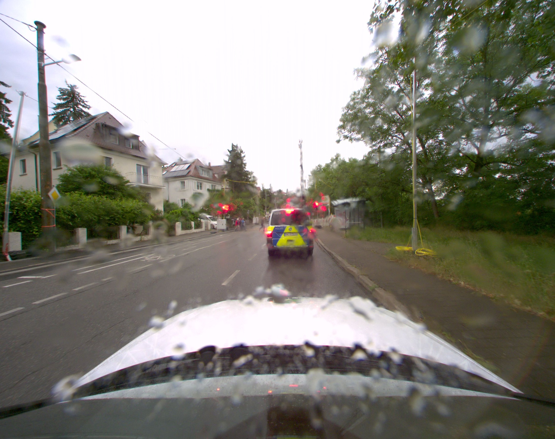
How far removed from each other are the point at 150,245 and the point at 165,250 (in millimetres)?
2576

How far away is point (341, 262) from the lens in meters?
6.64

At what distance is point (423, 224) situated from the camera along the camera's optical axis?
1455 cm

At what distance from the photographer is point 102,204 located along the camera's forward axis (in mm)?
11466

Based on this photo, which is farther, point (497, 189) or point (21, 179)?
point (21, 179)

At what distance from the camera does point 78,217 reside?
32.9 ft

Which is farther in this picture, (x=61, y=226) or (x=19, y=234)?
(x=61, y=226)

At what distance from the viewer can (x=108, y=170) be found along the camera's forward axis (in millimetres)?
16608

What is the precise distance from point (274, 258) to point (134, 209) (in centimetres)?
1106

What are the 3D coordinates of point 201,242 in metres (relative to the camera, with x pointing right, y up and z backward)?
(-5.22, -1.55, -13.55)

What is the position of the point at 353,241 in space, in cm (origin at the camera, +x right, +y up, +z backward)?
(409, -131, -1177)

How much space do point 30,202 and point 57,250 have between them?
2140 millimetres

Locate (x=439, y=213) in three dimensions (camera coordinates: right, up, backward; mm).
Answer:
(10363, 282, -13599)

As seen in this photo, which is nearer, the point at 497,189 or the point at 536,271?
the point at 536,271

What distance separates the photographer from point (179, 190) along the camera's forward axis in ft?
118

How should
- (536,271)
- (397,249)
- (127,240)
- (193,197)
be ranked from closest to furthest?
(536,271) → (397,249) → (127,240) → (193,197)

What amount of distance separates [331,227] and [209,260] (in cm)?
1410

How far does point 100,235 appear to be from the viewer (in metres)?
11.6

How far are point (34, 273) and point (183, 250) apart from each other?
187 inches

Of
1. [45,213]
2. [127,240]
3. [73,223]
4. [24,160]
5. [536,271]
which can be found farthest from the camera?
[24,160]

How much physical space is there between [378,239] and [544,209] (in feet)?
27.9

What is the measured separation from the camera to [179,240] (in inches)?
603

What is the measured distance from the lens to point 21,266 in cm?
677
